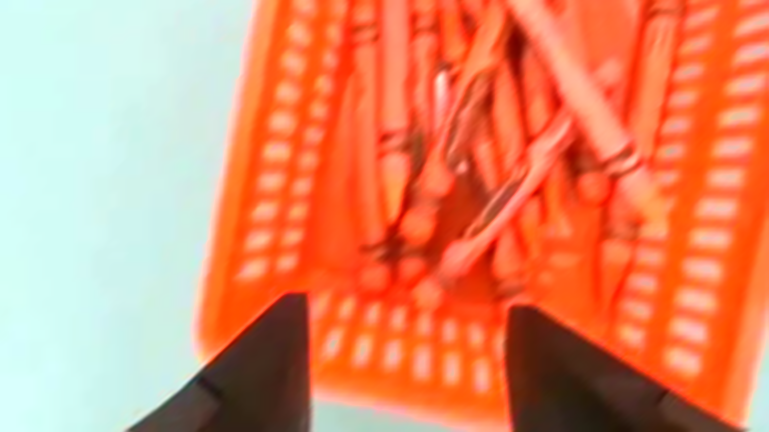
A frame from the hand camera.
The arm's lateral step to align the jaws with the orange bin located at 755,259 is 7 cm to the right.
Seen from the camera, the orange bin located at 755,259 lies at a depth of 13 cm.
